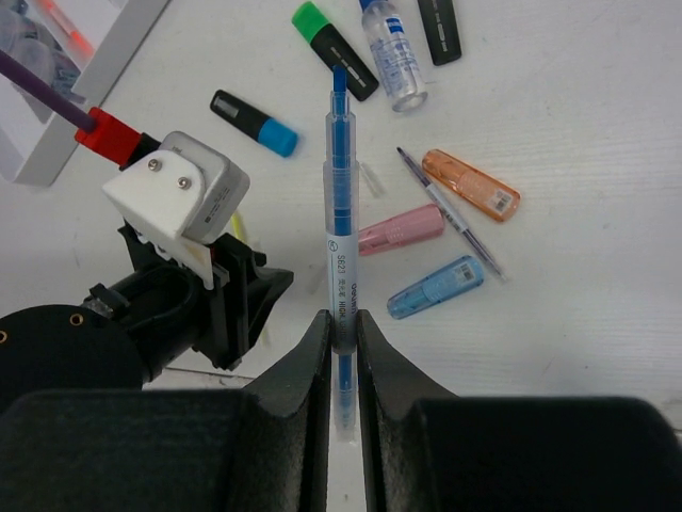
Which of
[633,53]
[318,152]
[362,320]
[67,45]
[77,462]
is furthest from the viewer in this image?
[67,45]

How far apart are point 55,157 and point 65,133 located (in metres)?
0.04

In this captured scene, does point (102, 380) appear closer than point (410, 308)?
Yes

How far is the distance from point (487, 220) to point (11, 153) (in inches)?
23.09

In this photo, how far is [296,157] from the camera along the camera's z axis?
0.40 m

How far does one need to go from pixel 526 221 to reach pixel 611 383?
0.450 feet

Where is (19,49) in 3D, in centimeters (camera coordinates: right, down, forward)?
(-36.2, -23.4, 45.6)

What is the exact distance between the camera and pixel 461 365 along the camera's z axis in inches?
13.80

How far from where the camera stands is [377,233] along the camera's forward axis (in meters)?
0.36

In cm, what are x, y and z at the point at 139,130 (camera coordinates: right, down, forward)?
(-23.8, -14.9, 47.1)

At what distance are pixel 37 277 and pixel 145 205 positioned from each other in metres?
0.47

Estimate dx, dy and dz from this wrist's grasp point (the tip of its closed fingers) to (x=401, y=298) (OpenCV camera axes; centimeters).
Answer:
(4.6, 1.2, 20.9)

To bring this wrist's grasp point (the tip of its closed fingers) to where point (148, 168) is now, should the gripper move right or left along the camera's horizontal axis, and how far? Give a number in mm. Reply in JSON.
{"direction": "left", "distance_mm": 91}

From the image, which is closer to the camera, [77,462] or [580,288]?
[77,462]

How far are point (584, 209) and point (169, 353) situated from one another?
30.5 cm

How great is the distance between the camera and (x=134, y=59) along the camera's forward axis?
470 mm

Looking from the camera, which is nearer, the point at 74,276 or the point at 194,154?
the point at 194,154

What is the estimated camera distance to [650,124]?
30.0 centimetres

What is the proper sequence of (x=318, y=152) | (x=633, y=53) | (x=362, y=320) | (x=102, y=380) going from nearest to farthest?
(x=362, y=320) < (x=102, y=380) < (x=633, y=53) < (x=318, y=152)

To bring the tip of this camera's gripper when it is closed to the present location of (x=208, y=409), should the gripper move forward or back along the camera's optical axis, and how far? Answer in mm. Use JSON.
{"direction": "back", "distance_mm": 114}

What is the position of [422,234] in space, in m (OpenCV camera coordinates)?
(0.061, -0.024, 0.350)

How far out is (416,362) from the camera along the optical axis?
0.36 m

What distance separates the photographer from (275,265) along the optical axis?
413 millimetres

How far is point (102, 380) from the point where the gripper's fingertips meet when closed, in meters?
0.10

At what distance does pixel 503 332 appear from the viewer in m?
0.34

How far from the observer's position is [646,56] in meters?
0.30

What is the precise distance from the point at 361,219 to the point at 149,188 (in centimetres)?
21.6
